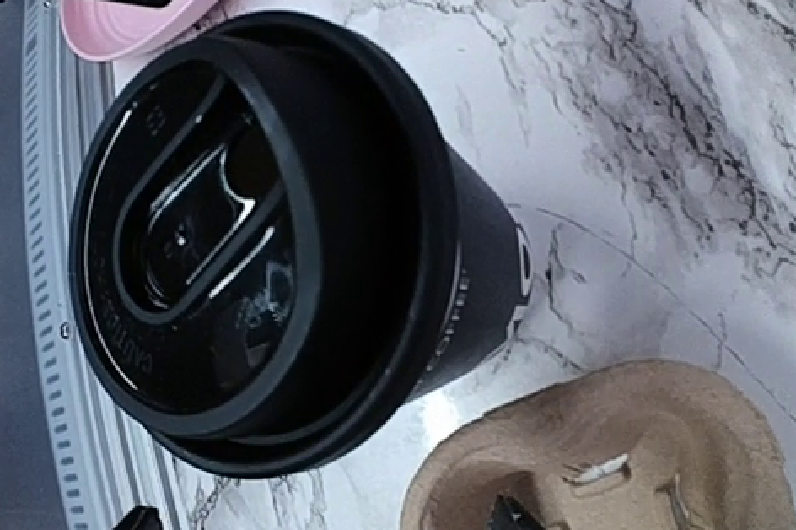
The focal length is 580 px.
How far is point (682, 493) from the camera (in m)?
0.137
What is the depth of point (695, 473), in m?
0.125
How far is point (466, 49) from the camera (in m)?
0.203
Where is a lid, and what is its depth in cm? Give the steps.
Pixel: (240, 287)
Edge pixels: (241, 43), (241, 434)
Apparent size = 434 - 43 = 391 px
Actual size ~ 6.0 cm
Depth = focal length * actual size / apparent size = 580 * 6.0 / 391 = 8.9 cm
